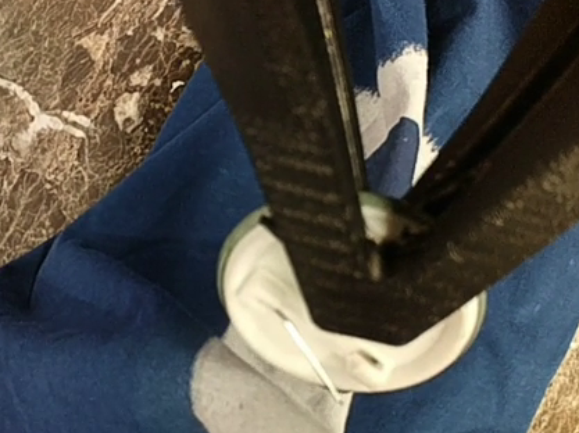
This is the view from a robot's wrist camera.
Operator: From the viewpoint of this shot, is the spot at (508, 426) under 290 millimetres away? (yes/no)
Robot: Yes
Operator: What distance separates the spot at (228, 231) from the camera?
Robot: 14.9 centimetres
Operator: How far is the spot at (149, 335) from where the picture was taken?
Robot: 10.5 centimetres
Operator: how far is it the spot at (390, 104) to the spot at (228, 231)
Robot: 6.3 centimetres
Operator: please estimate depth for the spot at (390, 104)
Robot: 13.5 centimetres
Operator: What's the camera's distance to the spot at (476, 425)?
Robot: 15.3 centimetres
